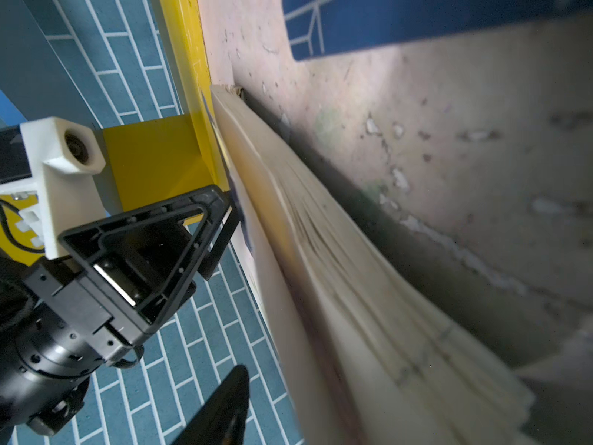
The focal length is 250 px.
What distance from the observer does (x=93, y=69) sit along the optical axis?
53.6 centimetres

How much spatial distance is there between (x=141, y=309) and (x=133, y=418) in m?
0.537

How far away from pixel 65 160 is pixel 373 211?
187 millimetres

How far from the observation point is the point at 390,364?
5.6 centimetres

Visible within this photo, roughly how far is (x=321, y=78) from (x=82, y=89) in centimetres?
66.7

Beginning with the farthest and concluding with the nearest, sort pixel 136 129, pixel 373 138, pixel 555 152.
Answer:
pixel 136 129
pixel 373 138
pixel 555 152

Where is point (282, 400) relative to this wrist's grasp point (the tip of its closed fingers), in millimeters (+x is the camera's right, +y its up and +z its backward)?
(-38, -317, -457)

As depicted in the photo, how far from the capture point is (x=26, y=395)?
0.539 feet

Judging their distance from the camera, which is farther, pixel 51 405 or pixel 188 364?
pixel 188 364

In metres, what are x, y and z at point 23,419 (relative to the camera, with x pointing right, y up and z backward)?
(-0.173, -0.117, -0.173)

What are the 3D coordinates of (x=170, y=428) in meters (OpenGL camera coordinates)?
(-0.247, -0.381, -0.508)

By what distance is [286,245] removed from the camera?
88 millimetres

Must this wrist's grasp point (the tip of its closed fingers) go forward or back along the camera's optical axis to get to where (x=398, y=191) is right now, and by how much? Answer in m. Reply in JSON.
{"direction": "back", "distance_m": 0.025}

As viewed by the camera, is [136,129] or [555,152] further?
[136,129]

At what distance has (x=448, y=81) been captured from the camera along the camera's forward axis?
46mm

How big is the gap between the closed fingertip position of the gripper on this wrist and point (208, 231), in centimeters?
10.5

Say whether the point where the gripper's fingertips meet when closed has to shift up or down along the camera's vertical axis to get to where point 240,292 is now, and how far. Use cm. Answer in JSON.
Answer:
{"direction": "down", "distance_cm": 11.3}

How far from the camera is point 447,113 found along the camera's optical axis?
0.048 meters

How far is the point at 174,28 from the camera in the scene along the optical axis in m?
0.248

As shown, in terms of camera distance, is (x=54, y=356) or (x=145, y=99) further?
(x=145, y=99)

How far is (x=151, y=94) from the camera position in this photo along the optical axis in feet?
2.028

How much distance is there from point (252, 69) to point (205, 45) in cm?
10.1

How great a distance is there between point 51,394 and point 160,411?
17.47 inches

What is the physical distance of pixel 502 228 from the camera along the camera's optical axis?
0.147ft

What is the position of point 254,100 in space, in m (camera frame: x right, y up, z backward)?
(-0.022, 0.064, -0.147)

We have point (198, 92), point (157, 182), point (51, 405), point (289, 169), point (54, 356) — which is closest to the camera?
point (289, 169)

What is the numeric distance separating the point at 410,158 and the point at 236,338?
0.623 metres
